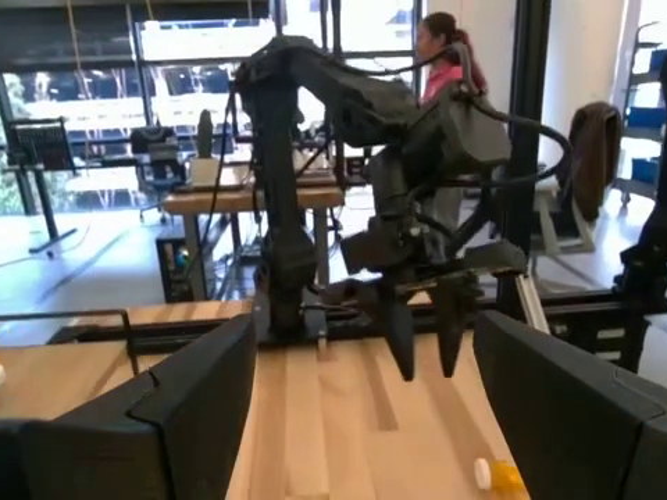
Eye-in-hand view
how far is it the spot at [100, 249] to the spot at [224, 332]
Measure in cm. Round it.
About 402 cm, straight-line.
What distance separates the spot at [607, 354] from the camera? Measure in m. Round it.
Roughly 0.77 m from the viewpoint.
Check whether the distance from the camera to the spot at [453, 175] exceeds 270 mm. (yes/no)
Yes.
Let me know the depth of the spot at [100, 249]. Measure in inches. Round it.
Close to 143 in.
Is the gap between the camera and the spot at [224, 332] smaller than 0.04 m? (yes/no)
No.
